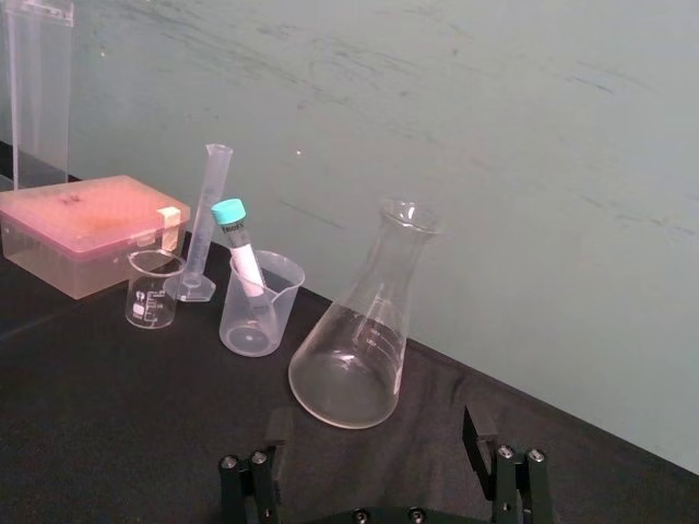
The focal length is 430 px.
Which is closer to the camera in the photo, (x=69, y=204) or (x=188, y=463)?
(x=188, y=463)

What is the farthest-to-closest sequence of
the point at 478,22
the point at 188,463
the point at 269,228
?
the point at 269,228
the point at 478,22
the point at 188,463

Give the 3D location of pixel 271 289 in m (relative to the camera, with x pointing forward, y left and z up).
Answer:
(0.337, 0.065, -0.016)

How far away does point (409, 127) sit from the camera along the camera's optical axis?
0.609 meters

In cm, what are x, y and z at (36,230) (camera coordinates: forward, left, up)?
(30.9, 23.1, 2.8)

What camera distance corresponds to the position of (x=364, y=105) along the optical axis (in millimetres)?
620

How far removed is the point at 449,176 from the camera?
0.612 meters

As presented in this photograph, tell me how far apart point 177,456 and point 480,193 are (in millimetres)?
505

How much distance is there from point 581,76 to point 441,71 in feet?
0.562

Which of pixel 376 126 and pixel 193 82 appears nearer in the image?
pixel 376 126

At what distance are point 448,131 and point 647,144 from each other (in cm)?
24.3

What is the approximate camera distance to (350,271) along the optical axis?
71.6 centimetres

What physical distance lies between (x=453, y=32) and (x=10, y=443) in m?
0.601

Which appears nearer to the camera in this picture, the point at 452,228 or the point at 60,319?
the point at 60,319

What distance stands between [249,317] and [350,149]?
0.402 meters

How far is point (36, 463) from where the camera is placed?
214mm

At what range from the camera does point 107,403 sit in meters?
0.256

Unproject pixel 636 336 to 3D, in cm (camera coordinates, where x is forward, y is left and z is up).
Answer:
(59.8, -39.6, -9.5)

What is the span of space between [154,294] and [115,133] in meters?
0.626

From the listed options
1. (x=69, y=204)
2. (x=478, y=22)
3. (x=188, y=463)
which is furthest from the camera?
(x=478, y=22)

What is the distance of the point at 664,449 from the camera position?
0.635 metres

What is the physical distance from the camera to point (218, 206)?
0.294 meters

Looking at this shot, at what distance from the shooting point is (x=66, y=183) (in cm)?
35.8
